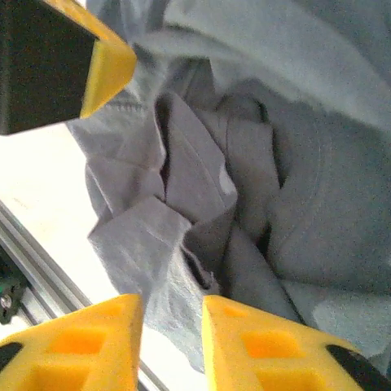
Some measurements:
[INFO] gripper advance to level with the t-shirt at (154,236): 8.8 centimeters
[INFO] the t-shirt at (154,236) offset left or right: Left 1.0 centimeters
